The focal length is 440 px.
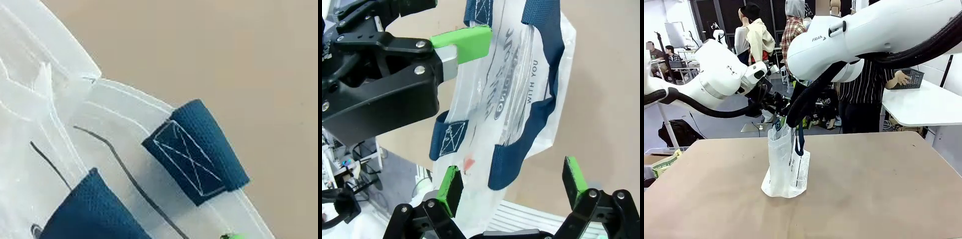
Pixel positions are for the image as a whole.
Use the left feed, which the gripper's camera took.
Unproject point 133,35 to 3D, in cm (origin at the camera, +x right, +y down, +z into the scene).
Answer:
(-2.6, -8.9, 45.6)

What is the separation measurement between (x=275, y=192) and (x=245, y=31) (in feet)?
0.63

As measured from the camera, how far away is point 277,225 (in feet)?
1.48

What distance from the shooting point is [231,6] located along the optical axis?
20.43 inches

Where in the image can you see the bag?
[33, 189]

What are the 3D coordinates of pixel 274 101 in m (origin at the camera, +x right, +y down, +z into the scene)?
(0.133, -0.022, 0.498)

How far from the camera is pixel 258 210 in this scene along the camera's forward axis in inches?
17.59

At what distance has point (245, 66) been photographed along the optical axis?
1.631ft

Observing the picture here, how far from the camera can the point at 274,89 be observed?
0.50 m

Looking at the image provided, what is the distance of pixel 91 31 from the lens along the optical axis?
43.9 centimetres

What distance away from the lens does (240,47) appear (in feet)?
1.65

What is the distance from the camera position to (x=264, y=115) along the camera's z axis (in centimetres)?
48.6

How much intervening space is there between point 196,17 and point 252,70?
0.09m

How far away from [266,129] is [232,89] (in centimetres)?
5.7
